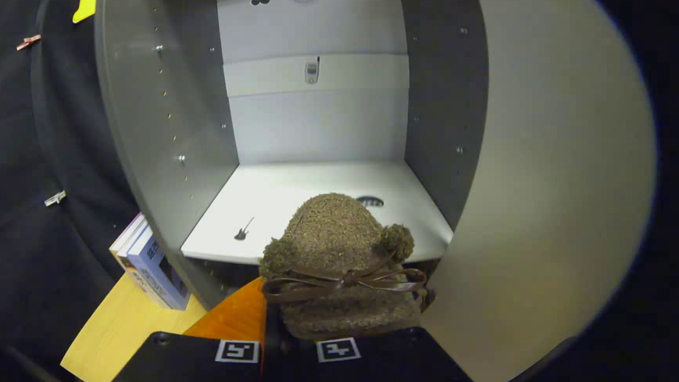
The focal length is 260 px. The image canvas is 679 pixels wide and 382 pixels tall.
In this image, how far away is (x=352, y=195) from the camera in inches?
15.30

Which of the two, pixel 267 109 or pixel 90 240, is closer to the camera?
pixel 267 109

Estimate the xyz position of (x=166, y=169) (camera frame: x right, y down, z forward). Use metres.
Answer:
(-0.194, -0.024, 0.243)

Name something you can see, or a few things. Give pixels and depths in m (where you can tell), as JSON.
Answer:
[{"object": "cabinet door", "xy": [548, 173]}, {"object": "shoe cabinet", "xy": [158, 103], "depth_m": 0.215}, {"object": "light wooden board", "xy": [118, 332]}, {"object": "fuzzy brown shoe", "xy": [338, 258], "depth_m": 0.125}]

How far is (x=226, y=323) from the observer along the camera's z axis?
0.288ft

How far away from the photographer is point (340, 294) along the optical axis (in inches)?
4.12

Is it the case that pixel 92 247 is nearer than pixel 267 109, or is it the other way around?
pixel 267 109

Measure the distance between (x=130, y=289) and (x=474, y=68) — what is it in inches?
34.12

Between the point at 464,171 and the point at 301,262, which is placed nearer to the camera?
the point at 301,262

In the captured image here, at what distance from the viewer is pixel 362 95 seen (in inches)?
17.66

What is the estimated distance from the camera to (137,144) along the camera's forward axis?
0.187 m

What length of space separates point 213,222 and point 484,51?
402 millimetres

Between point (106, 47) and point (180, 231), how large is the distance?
9.97 inches

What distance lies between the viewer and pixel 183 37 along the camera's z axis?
240 mm

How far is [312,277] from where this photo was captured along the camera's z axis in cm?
11.3

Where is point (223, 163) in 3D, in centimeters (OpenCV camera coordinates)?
(-20.4, -5.4, 41.9)

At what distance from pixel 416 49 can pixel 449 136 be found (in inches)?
7.60

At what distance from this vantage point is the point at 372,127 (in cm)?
48.8
